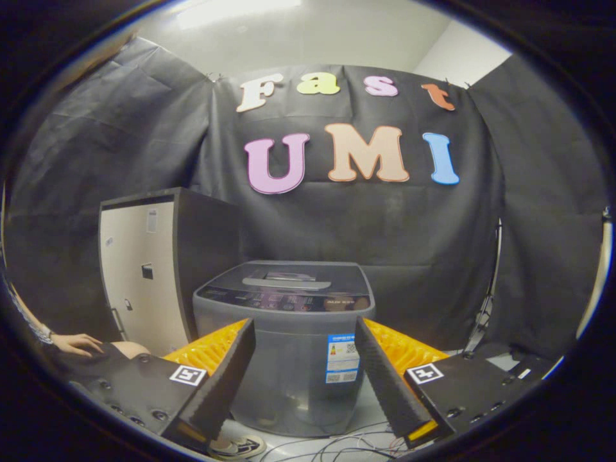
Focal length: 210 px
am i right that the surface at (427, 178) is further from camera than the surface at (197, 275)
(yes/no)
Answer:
Yes.
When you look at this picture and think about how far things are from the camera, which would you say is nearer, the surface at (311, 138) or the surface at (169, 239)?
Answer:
It's the surface at (169, 239).
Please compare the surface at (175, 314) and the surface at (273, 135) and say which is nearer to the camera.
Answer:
It looks like the surface at (175, 314) is nearer.
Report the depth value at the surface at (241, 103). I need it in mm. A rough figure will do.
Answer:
Estimated at 887 millimetres.
